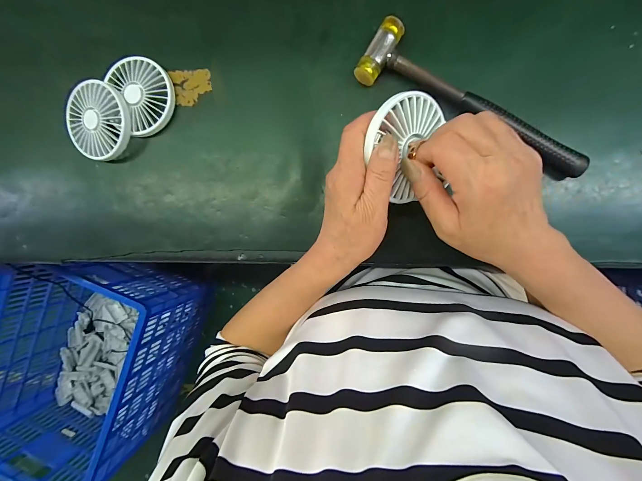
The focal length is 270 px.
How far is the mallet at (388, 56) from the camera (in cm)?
27.2
